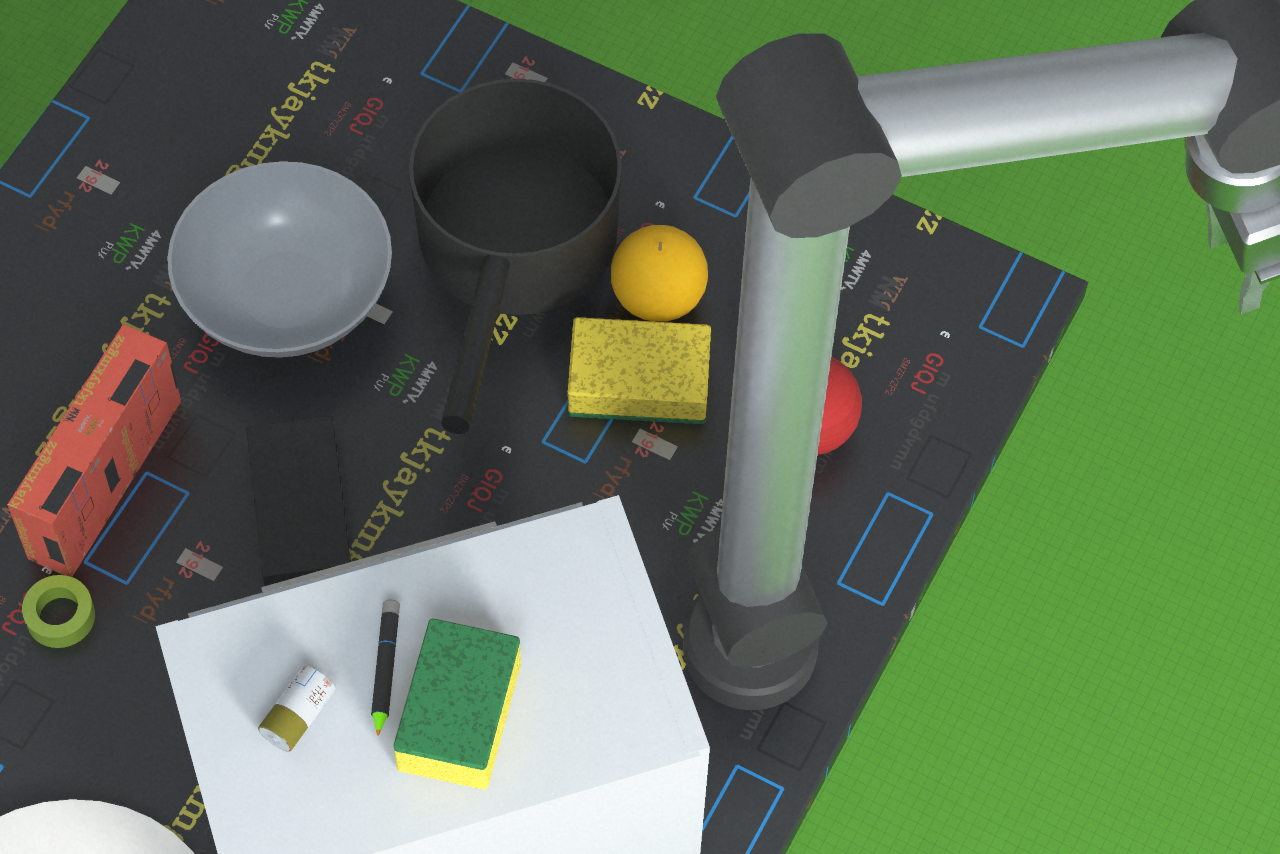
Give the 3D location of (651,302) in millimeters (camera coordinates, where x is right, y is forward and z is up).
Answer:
(9, 2413, 99)

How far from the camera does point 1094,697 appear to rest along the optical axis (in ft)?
10.964

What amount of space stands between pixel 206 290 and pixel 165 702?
35.5 cm

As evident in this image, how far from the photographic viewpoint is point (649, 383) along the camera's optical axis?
239.2 cm

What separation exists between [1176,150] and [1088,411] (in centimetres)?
38.8

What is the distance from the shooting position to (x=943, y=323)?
8.091 feet

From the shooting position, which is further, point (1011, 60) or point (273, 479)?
point (273, 479)

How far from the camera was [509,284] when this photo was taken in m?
2.420

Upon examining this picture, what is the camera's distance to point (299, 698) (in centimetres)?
192.5

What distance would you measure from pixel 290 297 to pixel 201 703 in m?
0.587

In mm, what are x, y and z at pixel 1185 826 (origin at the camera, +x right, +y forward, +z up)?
(591, 3271, -433)

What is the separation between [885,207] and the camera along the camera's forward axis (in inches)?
99.16

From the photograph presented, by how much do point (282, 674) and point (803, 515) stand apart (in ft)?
1.245

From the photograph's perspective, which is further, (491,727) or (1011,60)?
(491,727)

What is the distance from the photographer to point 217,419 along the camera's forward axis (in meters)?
2.414

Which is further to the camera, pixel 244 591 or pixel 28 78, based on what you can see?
pixel 28 78

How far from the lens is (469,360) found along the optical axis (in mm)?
2311

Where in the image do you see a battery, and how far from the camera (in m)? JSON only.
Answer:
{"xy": [296, 708], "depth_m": 1.922}
